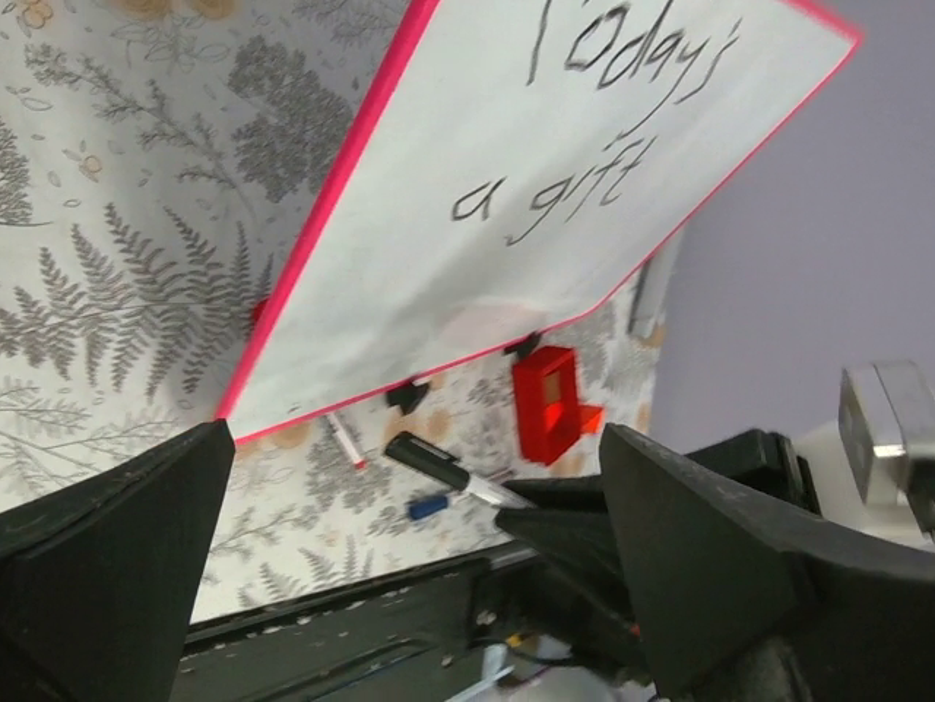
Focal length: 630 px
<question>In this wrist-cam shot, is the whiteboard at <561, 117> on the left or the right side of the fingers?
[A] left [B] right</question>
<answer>B</answer>
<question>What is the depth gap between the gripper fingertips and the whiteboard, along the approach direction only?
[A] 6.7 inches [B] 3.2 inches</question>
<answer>A</answer>
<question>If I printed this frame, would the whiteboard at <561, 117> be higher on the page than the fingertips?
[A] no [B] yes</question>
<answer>B</answer>
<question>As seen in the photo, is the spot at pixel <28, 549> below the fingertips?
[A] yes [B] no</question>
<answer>A</answer>
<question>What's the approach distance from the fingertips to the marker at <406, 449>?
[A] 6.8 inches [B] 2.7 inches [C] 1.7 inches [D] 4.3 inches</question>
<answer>B</answer>
